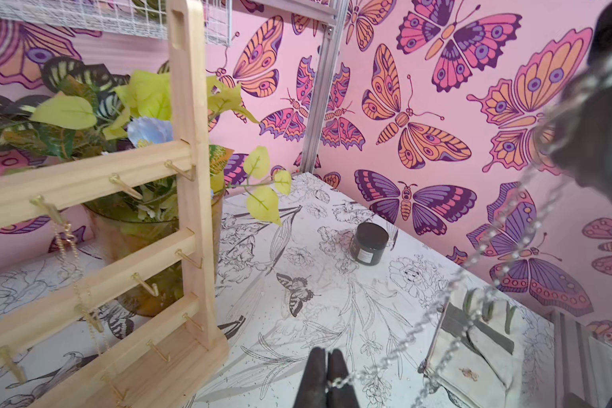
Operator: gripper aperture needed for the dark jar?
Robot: 2.6 inches
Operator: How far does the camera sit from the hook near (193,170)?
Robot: 9.2 inches
